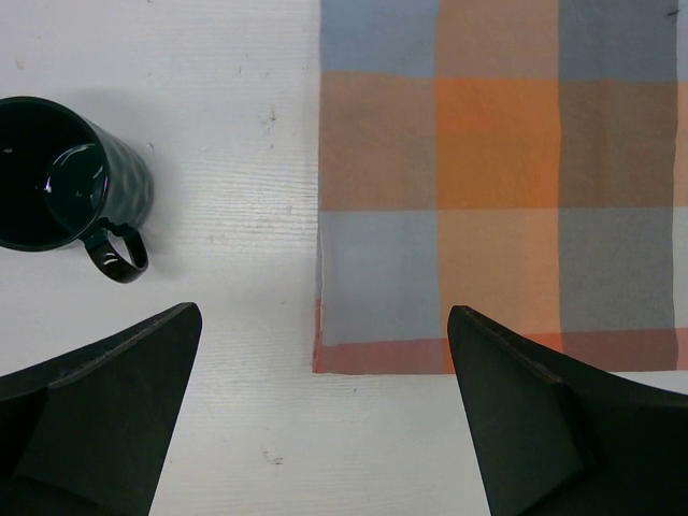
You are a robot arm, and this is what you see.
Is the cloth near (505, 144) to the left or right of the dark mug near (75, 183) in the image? Right
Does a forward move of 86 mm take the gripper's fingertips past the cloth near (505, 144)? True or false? False
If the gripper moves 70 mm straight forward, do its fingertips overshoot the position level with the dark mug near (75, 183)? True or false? False
